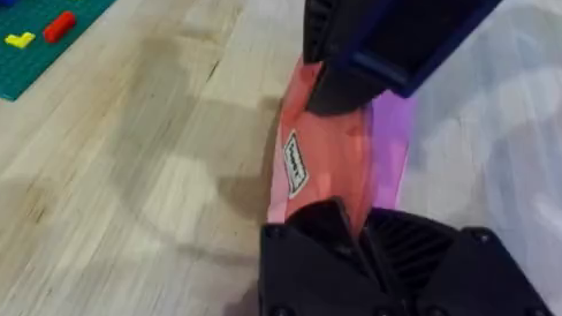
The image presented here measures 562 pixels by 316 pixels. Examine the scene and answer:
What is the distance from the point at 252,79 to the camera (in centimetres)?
35.2

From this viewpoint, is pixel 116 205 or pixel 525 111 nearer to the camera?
pixel 116 205

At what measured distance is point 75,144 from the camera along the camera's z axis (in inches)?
11.01

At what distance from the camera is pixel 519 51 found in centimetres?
45.1

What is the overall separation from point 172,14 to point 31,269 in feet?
0.849

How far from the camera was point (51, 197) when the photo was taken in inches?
9.91

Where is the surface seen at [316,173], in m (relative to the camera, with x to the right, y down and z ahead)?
(0.016, 0.007, 0.194)

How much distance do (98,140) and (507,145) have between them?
0.320m

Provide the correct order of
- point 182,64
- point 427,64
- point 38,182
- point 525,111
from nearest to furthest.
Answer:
point 427,64
point 38,182
point 182,64
point 525,111

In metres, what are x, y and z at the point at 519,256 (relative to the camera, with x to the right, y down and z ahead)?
(0.159, 0.066, 0.289)

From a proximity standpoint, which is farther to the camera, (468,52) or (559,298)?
(468,52)

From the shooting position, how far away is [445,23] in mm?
149

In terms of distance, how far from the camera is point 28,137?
27.6 cm

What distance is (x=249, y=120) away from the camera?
1.057 feet

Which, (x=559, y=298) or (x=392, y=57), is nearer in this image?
(x=392, y=57)

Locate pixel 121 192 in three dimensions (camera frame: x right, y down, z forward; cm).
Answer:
(-10.3, 2.2, 26.3)

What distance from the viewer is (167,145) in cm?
29.3

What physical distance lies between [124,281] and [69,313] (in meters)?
0.031

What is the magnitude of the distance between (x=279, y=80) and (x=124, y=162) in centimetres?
14.8

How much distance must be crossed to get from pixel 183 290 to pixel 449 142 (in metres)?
0.238

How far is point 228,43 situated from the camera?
376mm

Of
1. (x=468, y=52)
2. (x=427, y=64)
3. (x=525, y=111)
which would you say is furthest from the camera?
(x=468, y=52)

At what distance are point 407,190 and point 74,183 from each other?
0.227 metres
